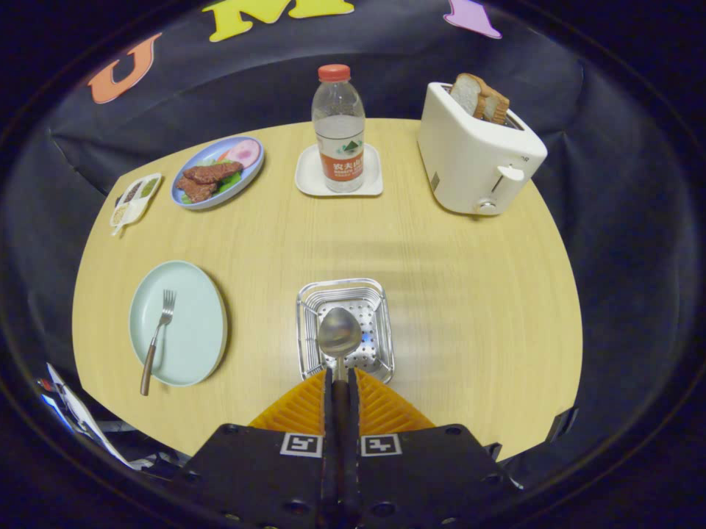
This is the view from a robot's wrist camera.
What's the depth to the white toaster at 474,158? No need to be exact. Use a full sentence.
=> From the lens, the white toaster at 474,158 is about 0.21 m away.
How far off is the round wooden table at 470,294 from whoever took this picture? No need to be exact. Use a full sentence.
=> The round wooden table at 470,294 sits 0.29 m from the camera.
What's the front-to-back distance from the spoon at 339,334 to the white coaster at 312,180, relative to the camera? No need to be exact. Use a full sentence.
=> Subtracting the depth of the spoon at 339,334 from that of the white coaster at 312,180 gives 0.19 m.
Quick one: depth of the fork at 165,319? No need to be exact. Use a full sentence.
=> The camera is separated from the fork at 165,319 by 0.27 m.
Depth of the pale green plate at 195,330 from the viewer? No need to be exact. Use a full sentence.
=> The pale green plate at 195,330 appears at a camera distance of 0.26 m.
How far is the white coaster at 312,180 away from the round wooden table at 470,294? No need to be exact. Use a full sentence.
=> The estimated distance from the round wooden table at 470,294 to the white coaster at 312,180 is 0.31 m.
